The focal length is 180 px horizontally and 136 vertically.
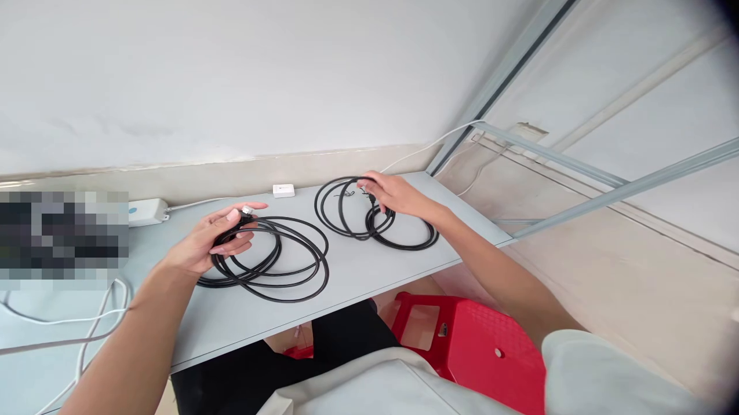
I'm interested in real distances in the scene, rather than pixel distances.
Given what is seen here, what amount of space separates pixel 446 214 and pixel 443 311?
58.2 centimetres

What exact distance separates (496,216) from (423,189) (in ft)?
1.031

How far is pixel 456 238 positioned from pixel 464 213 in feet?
1.065

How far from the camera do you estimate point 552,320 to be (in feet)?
0.975

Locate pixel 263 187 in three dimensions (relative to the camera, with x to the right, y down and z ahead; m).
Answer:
(-0.284, -0.072, 0.461)

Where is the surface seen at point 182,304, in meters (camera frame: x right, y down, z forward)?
(-0.262, 0.180, 0.228)

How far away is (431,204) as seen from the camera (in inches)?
12.61

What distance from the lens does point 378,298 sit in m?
0.995

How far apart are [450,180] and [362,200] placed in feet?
1.587

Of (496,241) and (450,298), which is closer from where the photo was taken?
(496,241)

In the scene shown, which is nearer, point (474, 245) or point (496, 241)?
point (474, 245)

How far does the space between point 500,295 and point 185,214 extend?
2.145 feet

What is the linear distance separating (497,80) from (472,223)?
0.461m

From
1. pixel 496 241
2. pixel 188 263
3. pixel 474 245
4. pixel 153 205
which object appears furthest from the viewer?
pixel 496 241

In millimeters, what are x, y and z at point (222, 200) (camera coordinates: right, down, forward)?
(-377, -26, 429)

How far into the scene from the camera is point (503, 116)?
0.615 m

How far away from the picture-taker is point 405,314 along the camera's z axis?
82.5cm

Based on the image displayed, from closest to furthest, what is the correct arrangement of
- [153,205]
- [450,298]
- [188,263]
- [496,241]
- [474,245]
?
[188,263] < [474,245] < [153,205] < [496,241] < [450,298]

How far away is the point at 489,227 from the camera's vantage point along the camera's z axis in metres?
0.557

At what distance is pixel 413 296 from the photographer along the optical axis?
0.843m

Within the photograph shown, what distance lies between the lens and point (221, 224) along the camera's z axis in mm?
214

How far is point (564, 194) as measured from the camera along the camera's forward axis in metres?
0.573
